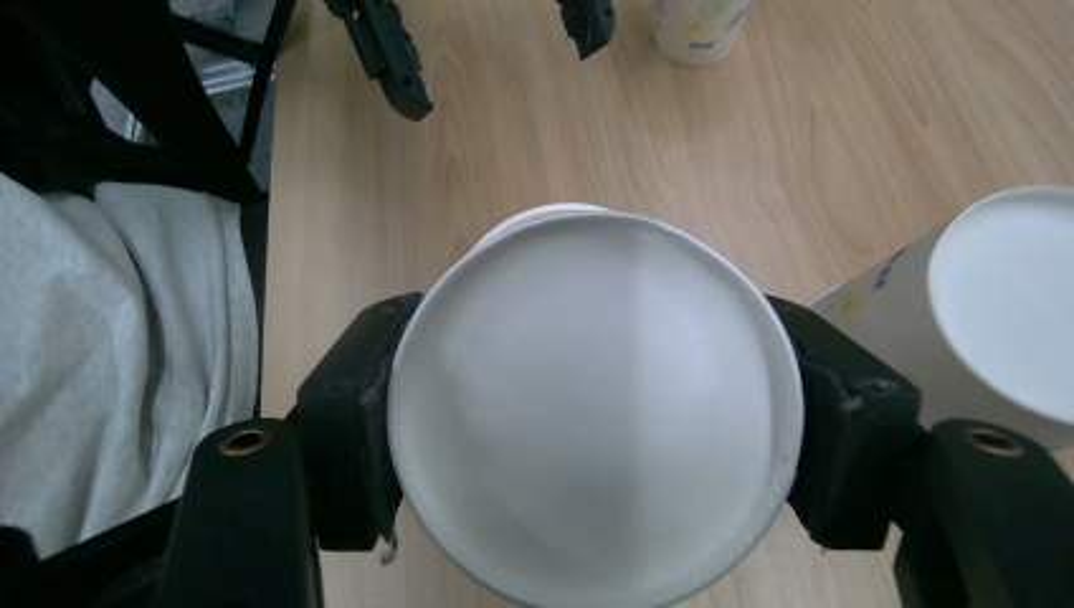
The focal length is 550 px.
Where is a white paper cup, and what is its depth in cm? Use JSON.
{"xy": [702, 41], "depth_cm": 33.3}
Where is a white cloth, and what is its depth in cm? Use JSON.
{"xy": [127, 317], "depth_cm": 31.6}
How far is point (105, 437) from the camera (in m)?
0.295
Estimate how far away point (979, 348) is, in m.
0.114
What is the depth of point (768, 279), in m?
0.301
